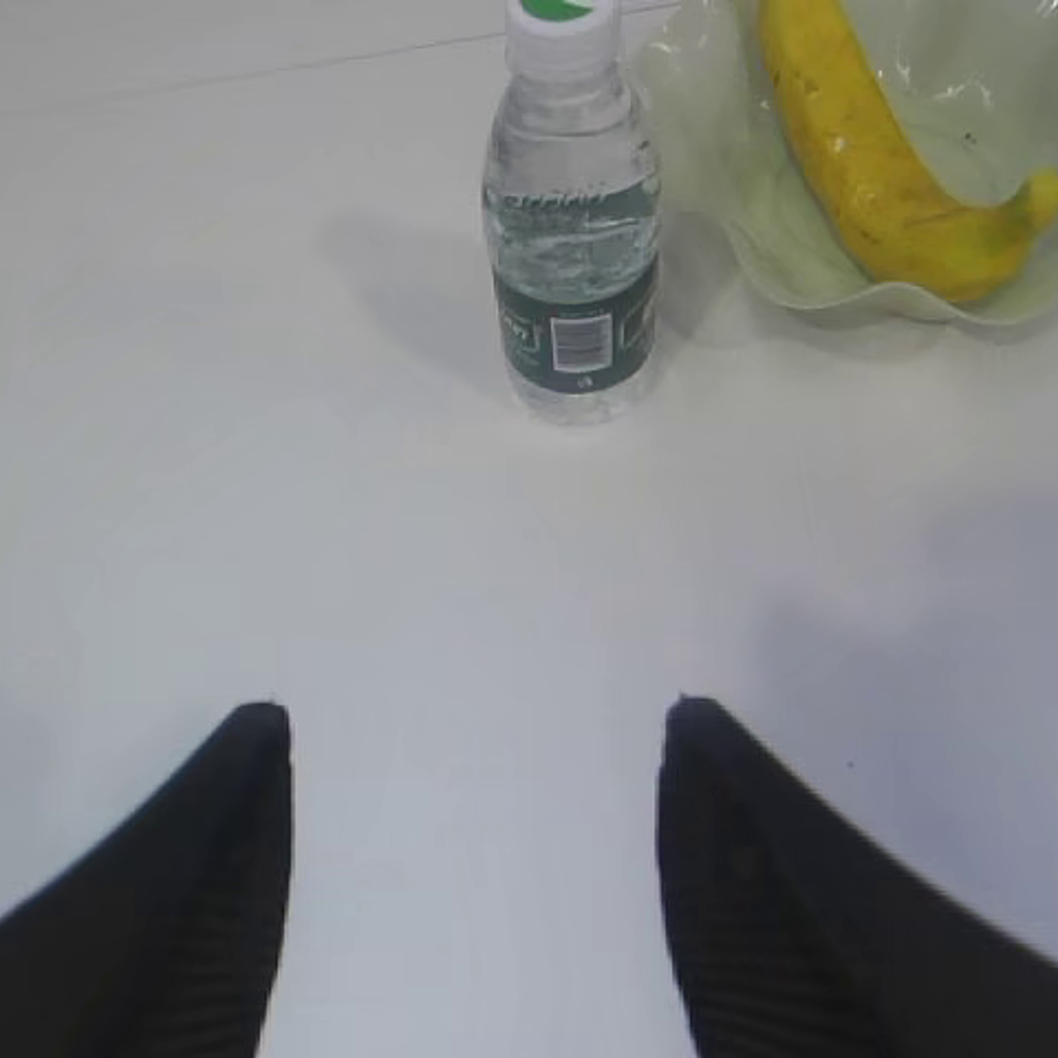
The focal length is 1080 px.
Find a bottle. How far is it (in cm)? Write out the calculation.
Location: (571, 164)
Edges: (483, 212), (655, 212)
Apparent size = 655 - 483 = 172 px
Actual size ≈ 5.4 cm
Distance = focal length * actual size / apparent size = 1080 * 5.4 / 172 = 33.9 cm
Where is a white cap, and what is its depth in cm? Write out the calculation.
Location: (556, 38)
Edges: (508, 39), (618, 39)
Apparent size = 618 - 508 = 110 px
Actual size ≈ 2.9 cm
Distance = focal length * actual size / apparent size = 1080 * 2.9 / 110 = 28.5 cm
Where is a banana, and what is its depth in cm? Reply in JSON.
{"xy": [904, 230], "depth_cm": 40.3}
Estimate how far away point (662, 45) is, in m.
0.458
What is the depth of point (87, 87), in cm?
57.0
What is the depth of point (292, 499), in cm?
42.7
